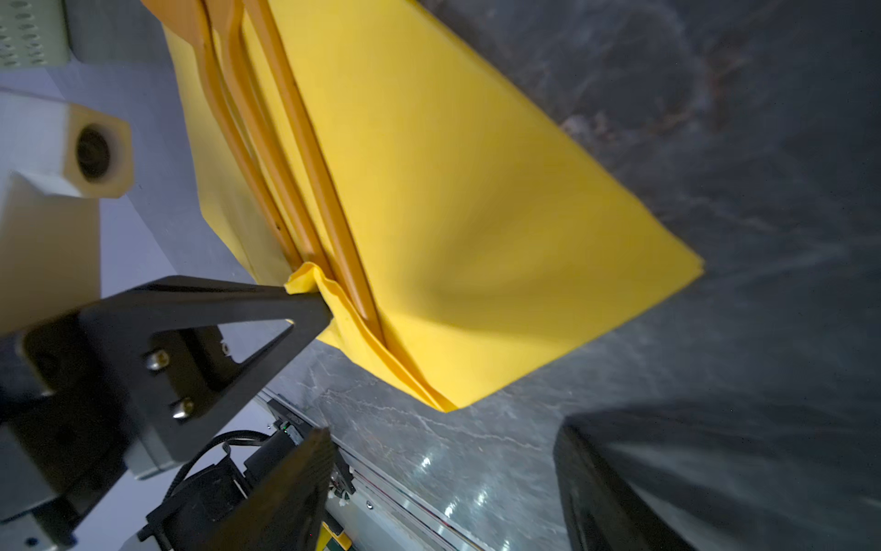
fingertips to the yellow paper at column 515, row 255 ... 0.059 m
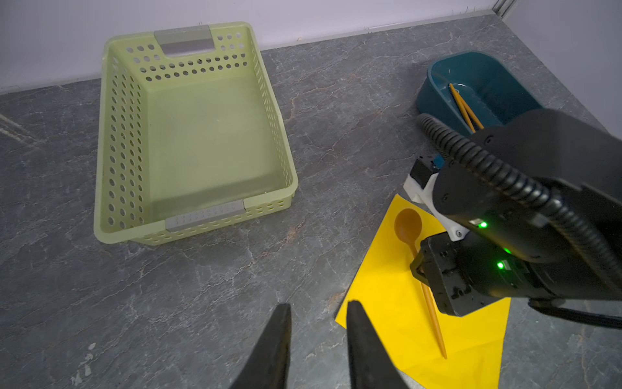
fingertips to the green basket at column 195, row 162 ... 0.323 m
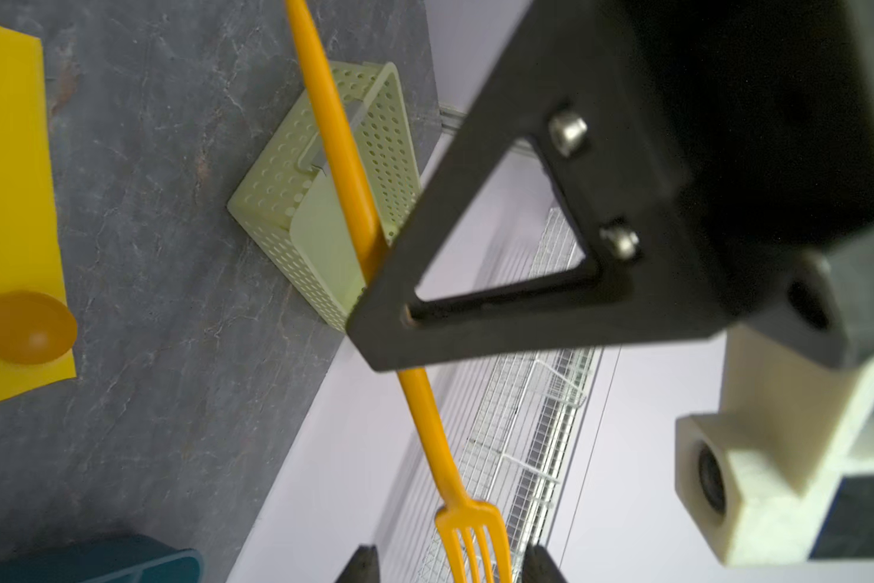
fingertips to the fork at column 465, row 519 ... 0.036 m
